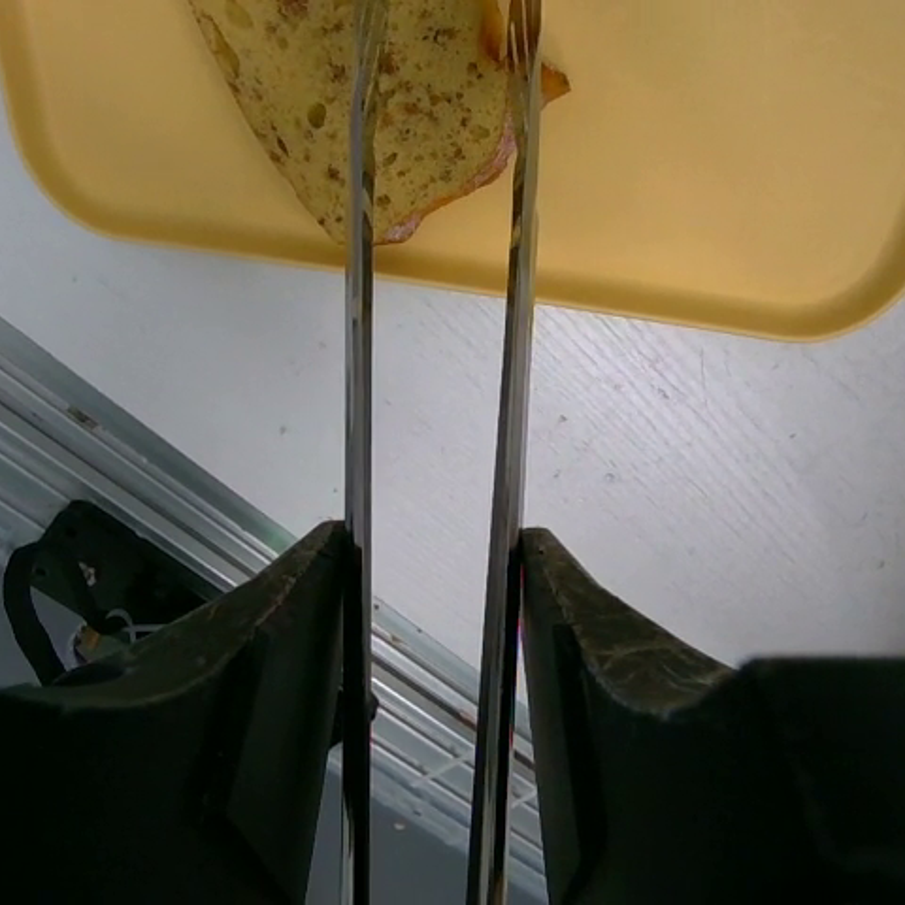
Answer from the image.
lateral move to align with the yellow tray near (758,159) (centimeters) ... right by 10.0
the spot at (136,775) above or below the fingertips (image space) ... below
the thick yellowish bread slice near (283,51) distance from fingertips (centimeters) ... 15.9
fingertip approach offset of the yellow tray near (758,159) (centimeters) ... 14.3
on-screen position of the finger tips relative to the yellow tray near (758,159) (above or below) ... below
